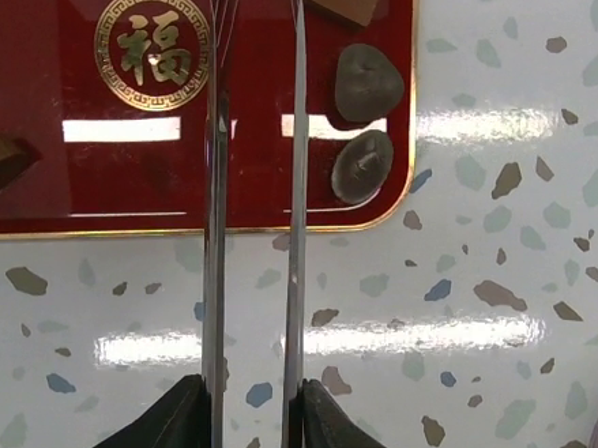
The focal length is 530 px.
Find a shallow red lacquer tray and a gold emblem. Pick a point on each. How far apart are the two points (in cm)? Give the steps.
Shallow red lacquer tray: at (2, 63), depth ~ 24.5 cm
Gold emblem: at (153, 32), depth ~ 24.5 cm
Gap across the image ~ 7.2 cm
Depth gap = 24.5 - 24.5 = 0.0 cm
Distance = sqrt(gap across the image**2 + depth gap**2) = sqrt(7.2**2 + 0.0**2) = 7.2 cm
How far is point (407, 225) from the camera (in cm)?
27.1
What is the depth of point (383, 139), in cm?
24.2
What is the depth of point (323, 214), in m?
0.260
